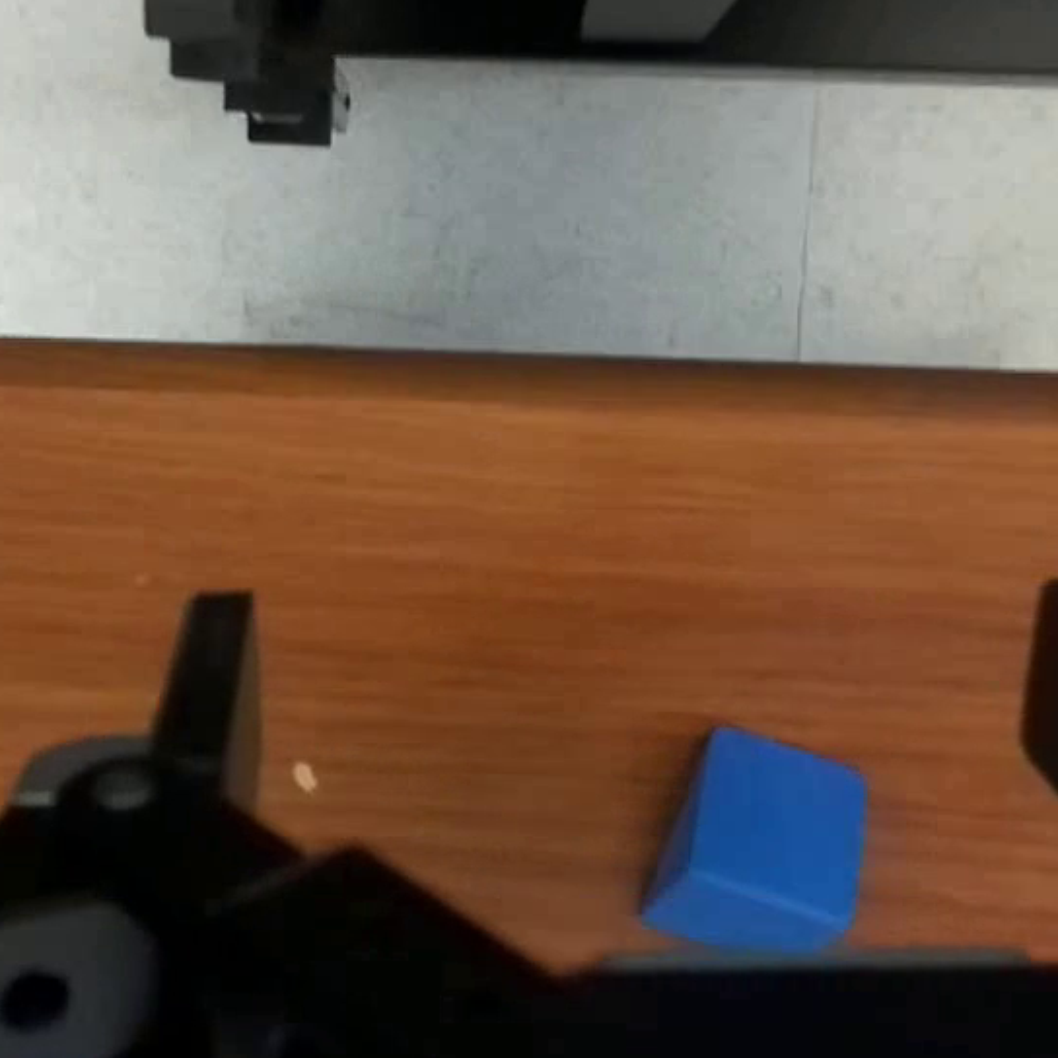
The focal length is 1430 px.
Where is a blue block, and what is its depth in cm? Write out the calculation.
Location: (769, 831)
Edges: (673, 822), (859, 884)
Size in pixels = √((859 − 673)² + (884 − 822)²) = 196 px
Physical size ≈ 3.3 cm
Depth = focal length × physical size ÷ size in pixels = 1430 × 3.3 ÷ 196 = 24.1 cm
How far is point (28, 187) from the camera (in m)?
0.975
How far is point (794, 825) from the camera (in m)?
0.253
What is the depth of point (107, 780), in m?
0.113
